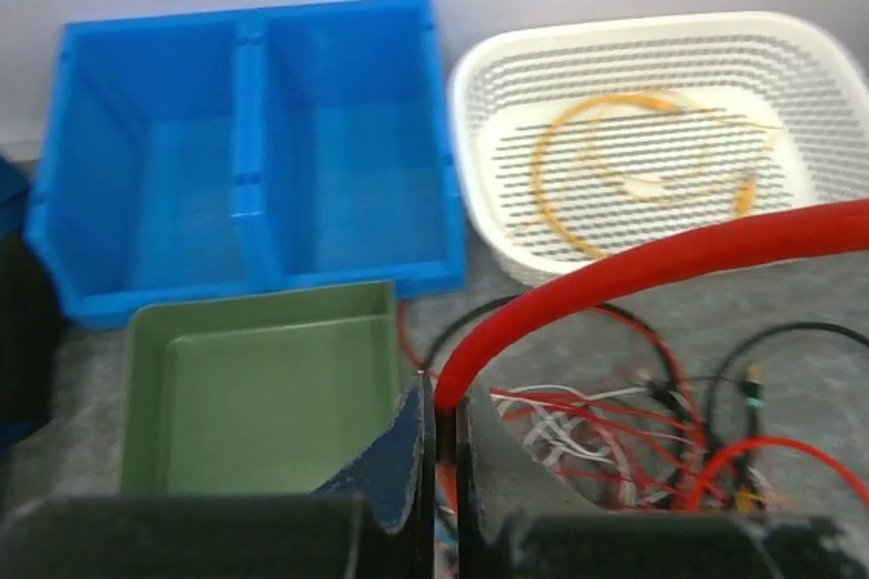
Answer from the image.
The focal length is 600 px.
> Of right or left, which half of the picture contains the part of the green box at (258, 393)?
Left.
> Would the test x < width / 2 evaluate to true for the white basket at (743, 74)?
No.
